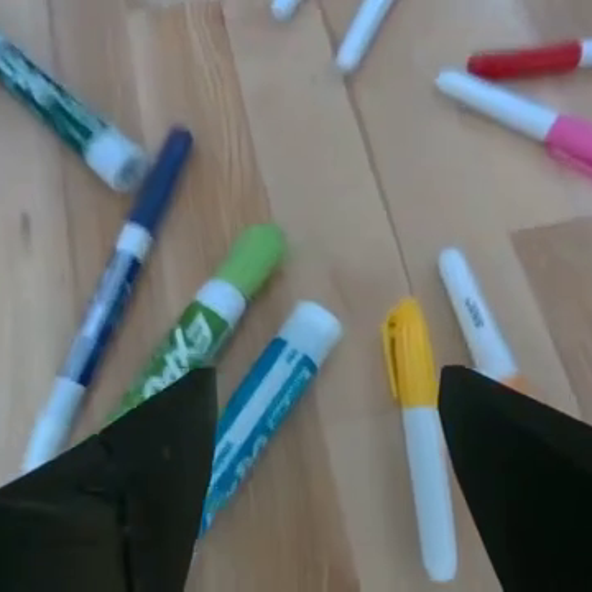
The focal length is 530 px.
**Question:** If the camera pans right, does the green-capped marker at (194, 339) leave the frame later or earlier than whatever is at the centre right now?
**Answer:** earlier

**Question:** Cutting the print down the middle and keeping only the right piece, would you still have most of the green-capped marker at (194, 339)?
**Answer:** no

